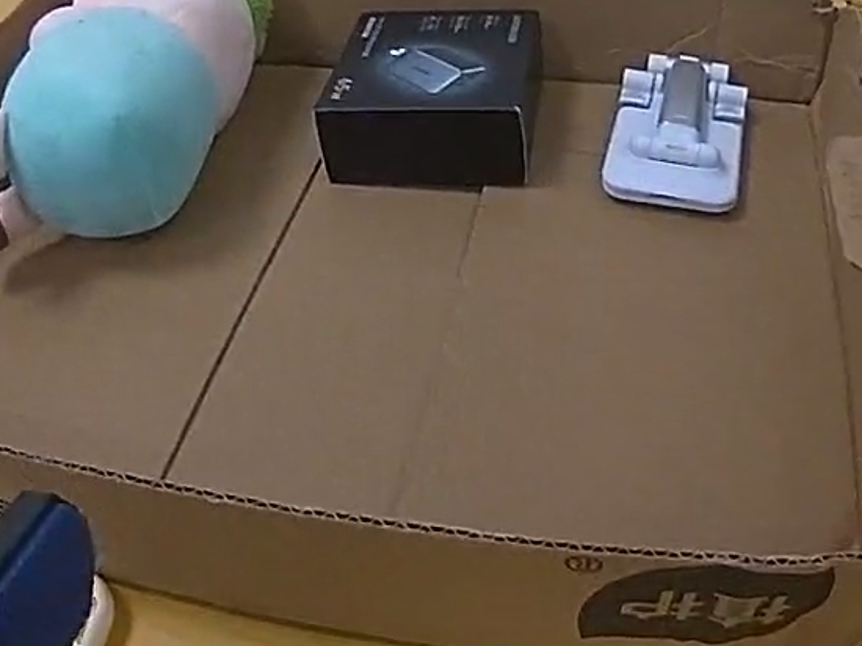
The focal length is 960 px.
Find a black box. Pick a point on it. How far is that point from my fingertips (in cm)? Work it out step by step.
Where the fingertips would meet: at (490, 476), depth: about 12.9 cm
Black box: at (427, 96), depth: about 45.4 cm
Ahead = object depth - fingertip depth = 45.4 - 12.9 = 32.5 cm
Right of the fingertips: about -2.7 cm
Down from the fingertips: about -9.1 cm
Straight-line distance = sqrt(ahead^2 + right^2 + down^2) = sqrt(32.5^2 + (-2.7)^2 + (-9.1)^2) = 33.9 cm
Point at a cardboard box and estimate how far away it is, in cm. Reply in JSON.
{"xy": [541, 422], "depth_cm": 36.4}
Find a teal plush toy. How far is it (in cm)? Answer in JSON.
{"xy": [105, 124], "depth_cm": 38.6}
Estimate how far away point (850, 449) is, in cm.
34.7
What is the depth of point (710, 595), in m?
0.24
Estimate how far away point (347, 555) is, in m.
0.26
